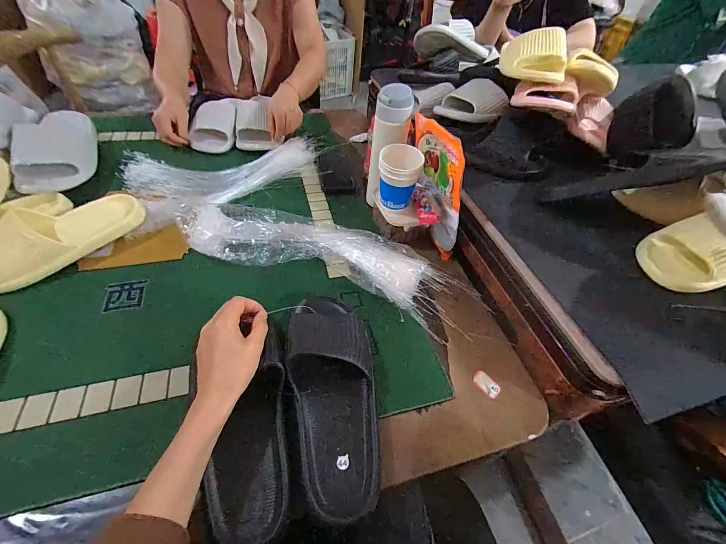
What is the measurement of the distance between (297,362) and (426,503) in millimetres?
338

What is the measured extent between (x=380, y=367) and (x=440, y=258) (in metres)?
0.252

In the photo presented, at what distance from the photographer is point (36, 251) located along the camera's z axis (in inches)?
22.31

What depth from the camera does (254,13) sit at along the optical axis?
92.3cm

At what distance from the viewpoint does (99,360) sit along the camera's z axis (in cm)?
48.3

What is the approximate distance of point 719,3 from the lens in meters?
1.351

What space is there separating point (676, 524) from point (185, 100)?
142.1 centimetres

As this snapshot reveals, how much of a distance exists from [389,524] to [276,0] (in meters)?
1.269

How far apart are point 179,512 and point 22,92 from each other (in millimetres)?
1497

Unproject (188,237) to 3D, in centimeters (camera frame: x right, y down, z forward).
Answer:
(-28.9, -5.6, 53.0)

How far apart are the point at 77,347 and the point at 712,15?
2.437 meters

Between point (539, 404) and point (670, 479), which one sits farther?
point (670, 479)

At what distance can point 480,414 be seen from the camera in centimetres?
41.6

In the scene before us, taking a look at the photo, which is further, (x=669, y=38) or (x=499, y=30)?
(x=669, y=38)

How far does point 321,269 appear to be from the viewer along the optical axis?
55.0 centimetres

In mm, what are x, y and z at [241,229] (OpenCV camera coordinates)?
(-209, -74, 553)

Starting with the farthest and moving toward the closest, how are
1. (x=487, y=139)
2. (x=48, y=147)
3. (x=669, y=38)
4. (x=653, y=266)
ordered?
(x=669, y=38) > (x=48, y=147) > (x=487, y=139) > (x=653, y=266)

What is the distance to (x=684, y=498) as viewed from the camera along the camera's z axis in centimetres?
62.6

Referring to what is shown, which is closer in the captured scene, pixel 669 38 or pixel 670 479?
pixel 670 479

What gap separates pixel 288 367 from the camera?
37.5cm

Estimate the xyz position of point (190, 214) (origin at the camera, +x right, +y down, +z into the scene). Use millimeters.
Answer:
(-282, -95, 525)

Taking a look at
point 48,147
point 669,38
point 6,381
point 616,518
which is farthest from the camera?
point 669,38

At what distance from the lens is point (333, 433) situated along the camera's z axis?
1.204ft
